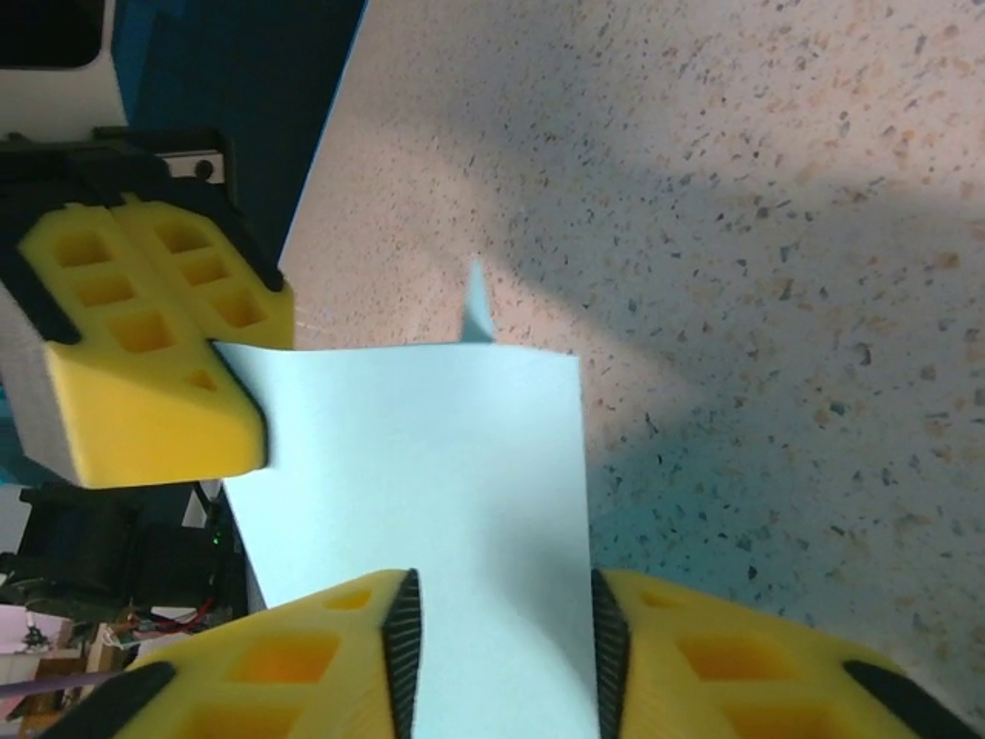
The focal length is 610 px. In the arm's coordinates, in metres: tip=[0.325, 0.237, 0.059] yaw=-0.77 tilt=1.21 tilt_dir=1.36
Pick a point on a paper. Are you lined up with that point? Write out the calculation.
Paper: pixel (431, 464)
Going straight down, the gripper lands at: (504, 599)
Gap right in the image ~ 0.000 m
Gap up in the image ~ 0.020 m
Image right, in the arm's axes = (cos(yaw), sin(yaw)) = (cos(-0.77), sin(-0.77)) = (0.718, -0.696)
Image up, in the arm's axes = (-sin(yaw), cos(yaw)) = (0.696, 0.718)
Move = gap right * image right + gap up * image up = 0.000 * (0.718, -0.696) + 0.020 * (0.696, 0.718) = (0.014, 0.014) m
Goal = tip + move = (0.325, 0.237) + (0.014, 0.014) = (0.339, 0.251) m
Length of the move = sqrt(0.014**2 + 0.014**2) = 0.01980 m
Lined up (within 0.02 m)? 0.01980 < 0.02, so yes
